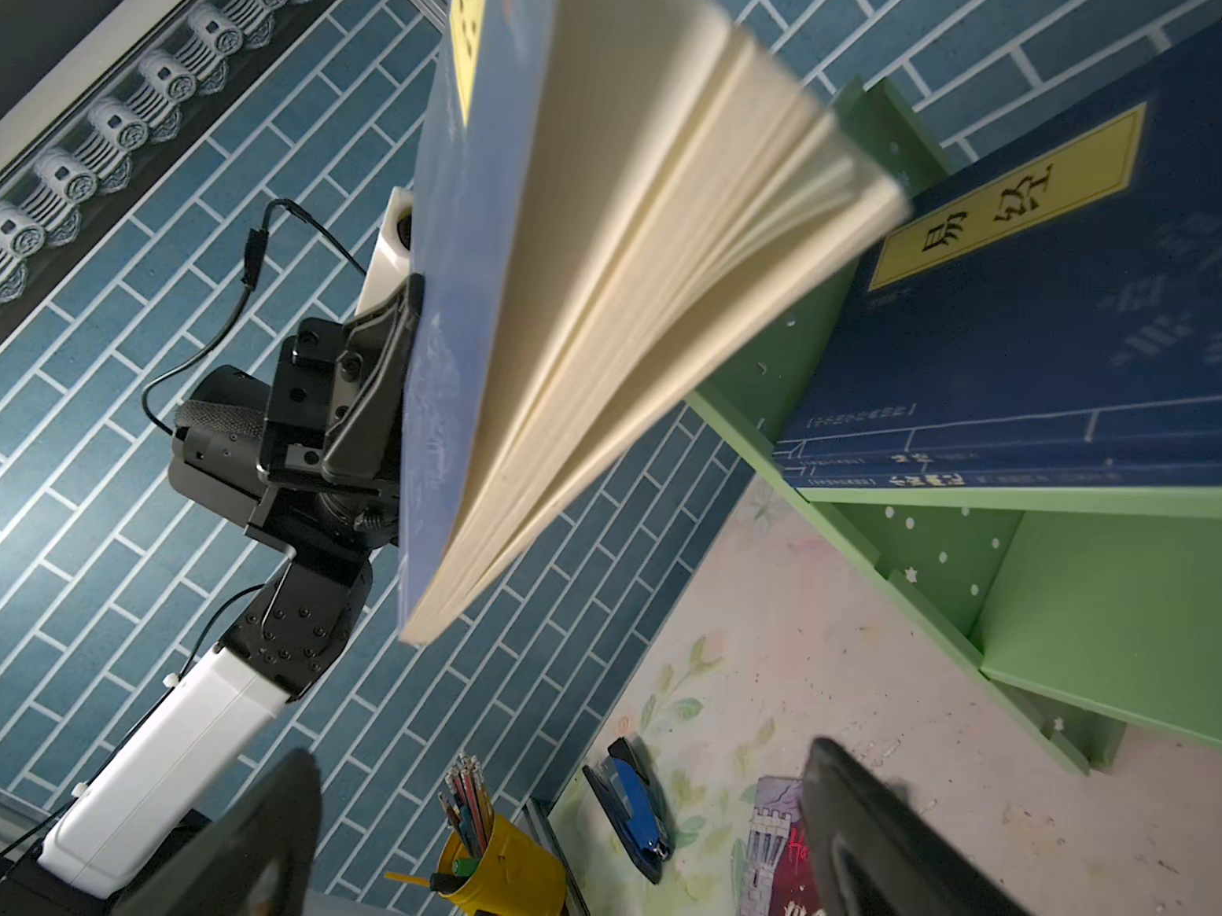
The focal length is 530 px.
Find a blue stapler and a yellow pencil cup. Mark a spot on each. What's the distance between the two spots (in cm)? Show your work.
Blue stapler: pixel (634, 807), depth ≈ 55.4 cm
Yellow pencil cup: pixel (502, 863), depth ≈ 56.1 cm
Difference across the image ≈ 15.1 cm
Depth difference = 56.1 - 55.4 = 0.7 cm
Straight-line distance = sqrt(difference across the image^2 + depth difference^2) = sqrt(15.1^2 + 0.7^2) = 15.1 cm
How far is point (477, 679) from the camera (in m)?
0.736
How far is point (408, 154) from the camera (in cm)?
71.0
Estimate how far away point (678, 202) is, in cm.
6.0
